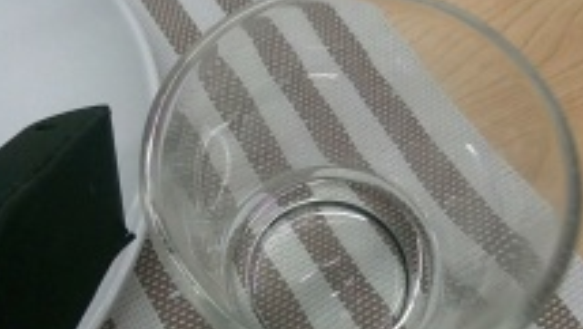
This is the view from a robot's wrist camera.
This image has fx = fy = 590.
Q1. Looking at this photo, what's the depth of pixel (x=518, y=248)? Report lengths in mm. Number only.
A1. 100

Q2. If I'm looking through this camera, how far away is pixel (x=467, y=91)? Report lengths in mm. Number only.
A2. 124

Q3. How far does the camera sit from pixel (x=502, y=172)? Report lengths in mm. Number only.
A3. 123

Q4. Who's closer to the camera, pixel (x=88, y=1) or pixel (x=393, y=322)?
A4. pixel (x=393, y=322)

